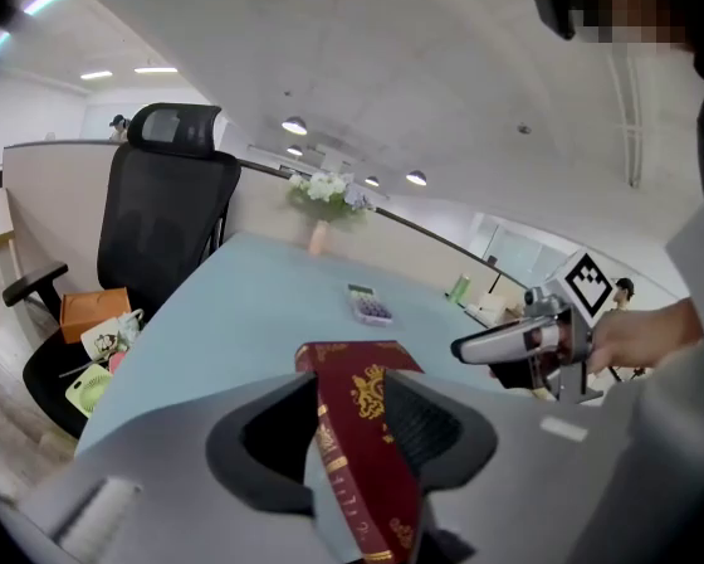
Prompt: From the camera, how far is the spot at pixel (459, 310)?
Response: About 77.1 cm.

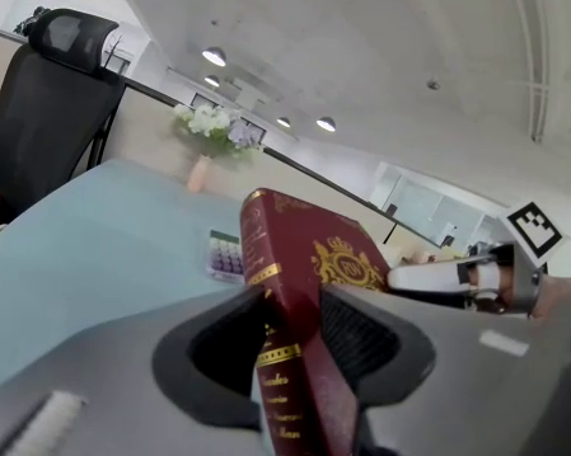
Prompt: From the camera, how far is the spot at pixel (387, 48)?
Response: About 199.5 cm.

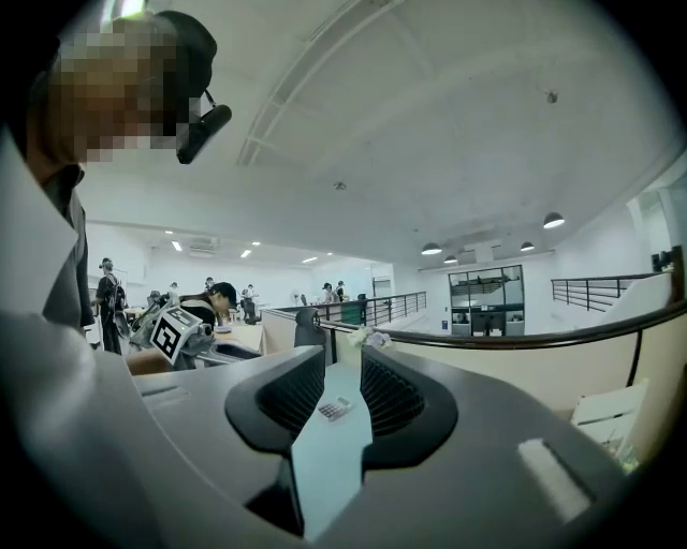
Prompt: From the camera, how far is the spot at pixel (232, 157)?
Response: About 195.3 cm.

